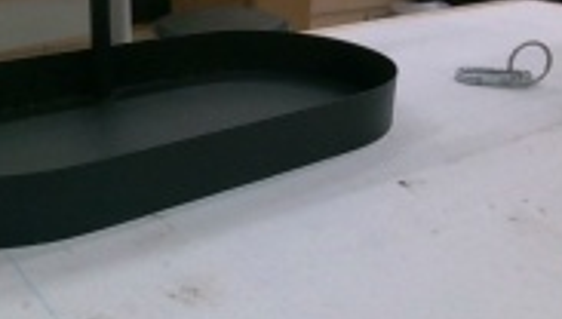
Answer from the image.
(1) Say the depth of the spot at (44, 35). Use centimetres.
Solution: Approx. 194.7 centimetres.
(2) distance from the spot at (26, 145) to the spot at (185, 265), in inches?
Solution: Approx. 5.5 inches.
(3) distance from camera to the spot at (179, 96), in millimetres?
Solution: Approx. 414 millimetres.
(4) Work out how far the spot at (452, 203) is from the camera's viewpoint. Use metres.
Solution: Approx. 0.299 metres.
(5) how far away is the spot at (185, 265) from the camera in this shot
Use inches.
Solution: Approx. 9.6 inches.
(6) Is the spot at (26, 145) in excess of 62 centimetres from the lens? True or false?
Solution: False.
